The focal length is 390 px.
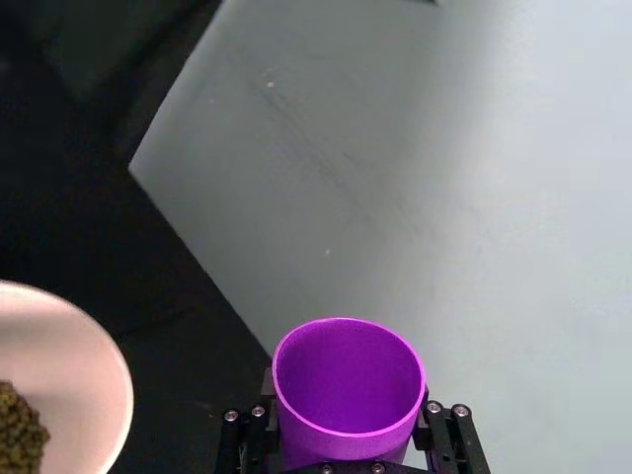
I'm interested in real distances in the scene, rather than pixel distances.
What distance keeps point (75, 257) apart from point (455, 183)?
561mm

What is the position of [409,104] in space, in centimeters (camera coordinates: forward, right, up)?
(68.0, 16.5, 23.4)

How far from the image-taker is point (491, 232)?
0.641m

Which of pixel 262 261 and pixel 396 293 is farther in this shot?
pixel 262 261

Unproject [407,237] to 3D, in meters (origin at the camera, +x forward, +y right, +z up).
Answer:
(0.693, 0.164, 0.000)

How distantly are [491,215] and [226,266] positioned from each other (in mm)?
532

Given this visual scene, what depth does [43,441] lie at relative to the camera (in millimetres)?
234

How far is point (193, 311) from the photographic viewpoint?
1.408 feet

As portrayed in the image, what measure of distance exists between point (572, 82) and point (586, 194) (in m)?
0.171

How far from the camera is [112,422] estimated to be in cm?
21.8

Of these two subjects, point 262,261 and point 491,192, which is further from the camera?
point 262,261

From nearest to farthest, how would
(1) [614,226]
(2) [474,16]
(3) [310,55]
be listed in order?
(1) [614,226] < (2) [474,16] < (3) [310,55]

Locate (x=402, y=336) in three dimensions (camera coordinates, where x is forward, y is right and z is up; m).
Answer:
(0.708, 0.158, -0.180)

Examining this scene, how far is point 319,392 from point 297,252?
613mm

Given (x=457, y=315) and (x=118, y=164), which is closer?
(x=118, y=164)

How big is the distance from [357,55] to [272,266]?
43.5cm

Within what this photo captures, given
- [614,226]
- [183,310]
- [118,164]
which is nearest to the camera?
[183,310]

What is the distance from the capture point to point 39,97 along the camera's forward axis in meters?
0.516

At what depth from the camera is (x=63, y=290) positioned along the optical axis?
0.341 m

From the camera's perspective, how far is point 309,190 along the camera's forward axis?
0.758 meters

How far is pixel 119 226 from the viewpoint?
0.445m

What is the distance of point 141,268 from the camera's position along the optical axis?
42.3 centimetres

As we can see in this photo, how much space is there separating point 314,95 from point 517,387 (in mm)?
631
